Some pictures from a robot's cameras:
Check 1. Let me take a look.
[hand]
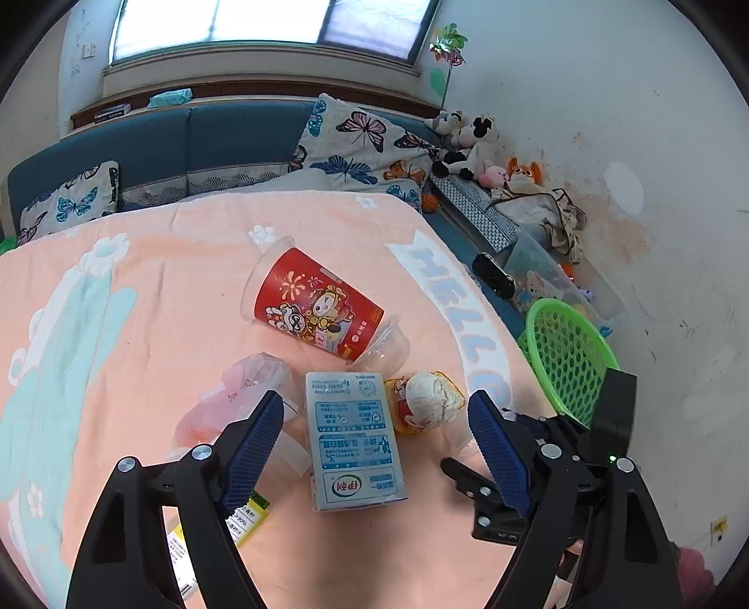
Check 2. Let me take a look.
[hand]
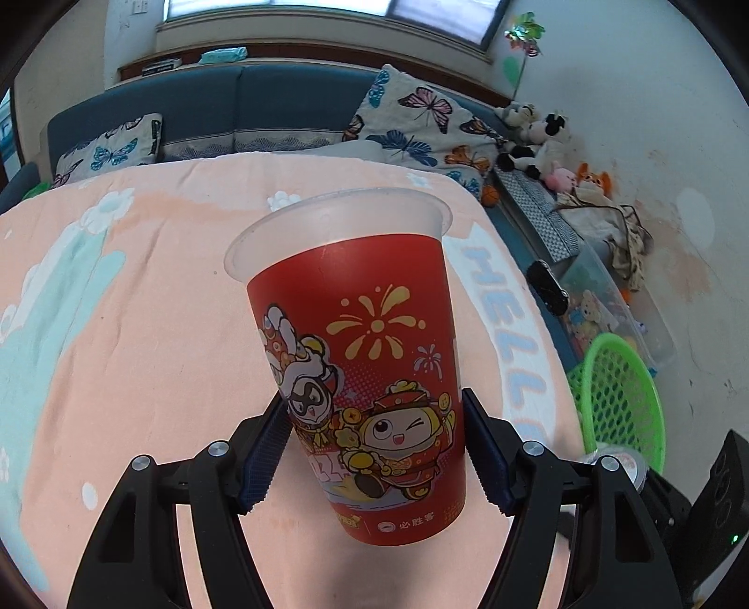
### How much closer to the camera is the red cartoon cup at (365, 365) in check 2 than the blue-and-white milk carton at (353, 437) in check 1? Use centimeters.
11.8

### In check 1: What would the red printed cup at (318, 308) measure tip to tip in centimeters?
10.2

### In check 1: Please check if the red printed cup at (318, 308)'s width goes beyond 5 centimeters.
yes

